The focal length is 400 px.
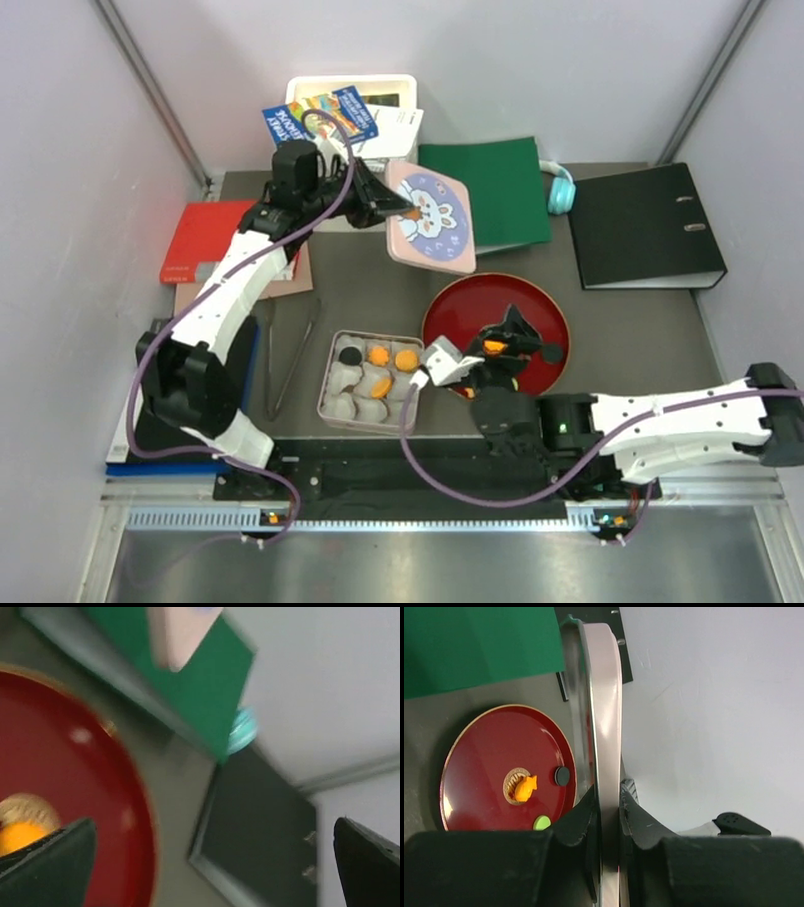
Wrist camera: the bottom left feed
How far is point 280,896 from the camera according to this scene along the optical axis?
61.8 centimetres

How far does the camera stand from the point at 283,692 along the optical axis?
2.564ft

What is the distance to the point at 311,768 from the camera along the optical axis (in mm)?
887

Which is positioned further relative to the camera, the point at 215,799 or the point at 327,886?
the point at 327,886

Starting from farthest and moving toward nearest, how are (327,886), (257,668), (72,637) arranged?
(257,668), (327,886), (72,637)

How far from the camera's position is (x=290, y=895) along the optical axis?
0.64 m

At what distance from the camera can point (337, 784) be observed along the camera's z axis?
2.832 feet

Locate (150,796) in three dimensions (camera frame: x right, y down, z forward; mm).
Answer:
(-62, 51, 518)

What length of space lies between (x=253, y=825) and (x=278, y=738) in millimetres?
267

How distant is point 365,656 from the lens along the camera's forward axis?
0.69 metres

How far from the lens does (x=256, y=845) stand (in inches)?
25.17

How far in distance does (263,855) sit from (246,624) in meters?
0.41

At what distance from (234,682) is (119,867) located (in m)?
0.33

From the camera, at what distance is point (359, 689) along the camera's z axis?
734 mm

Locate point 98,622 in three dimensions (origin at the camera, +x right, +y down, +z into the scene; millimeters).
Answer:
(-102, -137, 417)

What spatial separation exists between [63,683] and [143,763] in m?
0.14

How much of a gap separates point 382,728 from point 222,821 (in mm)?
400

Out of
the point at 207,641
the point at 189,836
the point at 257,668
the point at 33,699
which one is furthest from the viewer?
the point at 257,668

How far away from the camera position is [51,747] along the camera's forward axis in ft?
1.34

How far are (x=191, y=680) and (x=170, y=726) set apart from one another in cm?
6.6

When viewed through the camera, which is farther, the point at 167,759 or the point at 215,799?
the point at 215,799

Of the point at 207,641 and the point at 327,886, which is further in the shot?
the point at 327,886

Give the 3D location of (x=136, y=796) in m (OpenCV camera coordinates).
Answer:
(-0.075, 0.047, 0.474)
